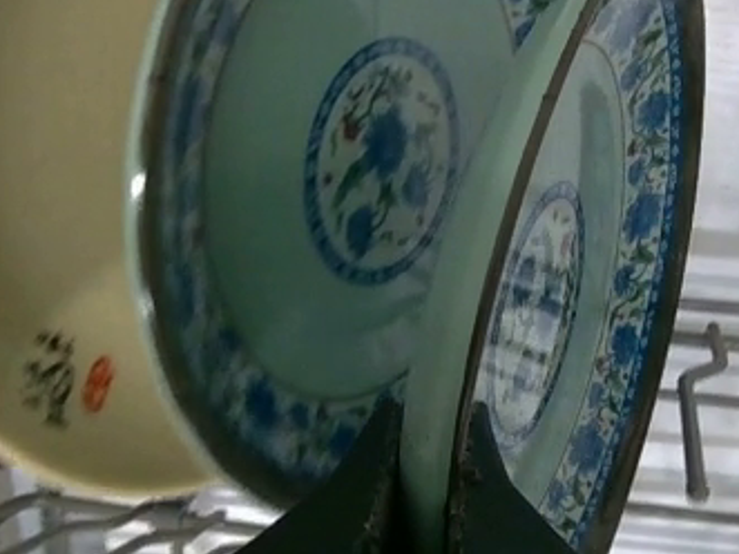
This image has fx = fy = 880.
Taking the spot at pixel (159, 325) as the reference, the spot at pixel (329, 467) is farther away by 4.6 centimetres.
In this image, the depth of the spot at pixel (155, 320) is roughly 13.8 centimetres.
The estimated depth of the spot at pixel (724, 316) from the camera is 26.0 centimetres.
